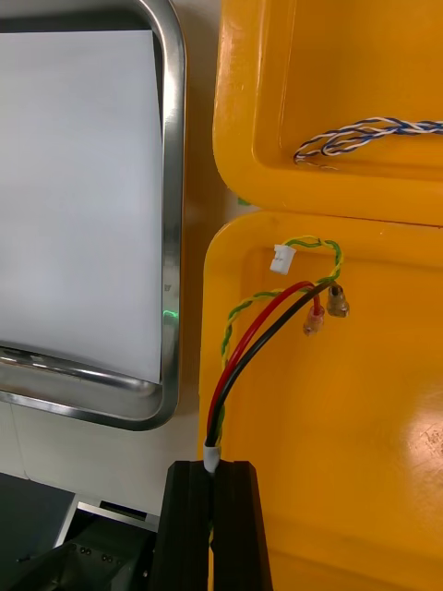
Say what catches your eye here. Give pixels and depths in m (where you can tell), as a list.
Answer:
- bin [369,462]: 0.248 m
- cable [242,345]

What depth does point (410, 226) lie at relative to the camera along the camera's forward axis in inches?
5.26

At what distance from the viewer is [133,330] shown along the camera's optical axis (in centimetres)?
25.4

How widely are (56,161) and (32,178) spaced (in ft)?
0.073

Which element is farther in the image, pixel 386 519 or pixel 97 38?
pixel 386 519

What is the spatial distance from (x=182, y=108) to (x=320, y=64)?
2.84 inches

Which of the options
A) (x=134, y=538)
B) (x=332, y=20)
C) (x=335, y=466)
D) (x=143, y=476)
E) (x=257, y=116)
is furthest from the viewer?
(x=134, y=538)

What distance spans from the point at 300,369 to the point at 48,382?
0.603ft

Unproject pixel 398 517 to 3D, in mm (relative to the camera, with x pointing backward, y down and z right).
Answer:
(-259, 160, 133)

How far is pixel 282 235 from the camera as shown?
14.5 cm

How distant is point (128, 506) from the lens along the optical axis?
13.11 inches

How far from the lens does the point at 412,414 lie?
0.750 feet

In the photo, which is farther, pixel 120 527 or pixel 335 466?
pixel 120 527

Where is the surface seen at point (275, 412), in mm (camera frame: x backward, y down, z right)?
(-252, 81, 43)

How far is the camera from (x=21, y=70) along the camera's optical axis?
205mm

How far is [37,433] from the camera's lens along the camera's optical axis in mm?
324

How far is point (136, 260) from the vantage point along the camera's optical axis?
0.768 ft

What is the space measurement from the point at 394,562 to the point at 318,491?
8.3cm
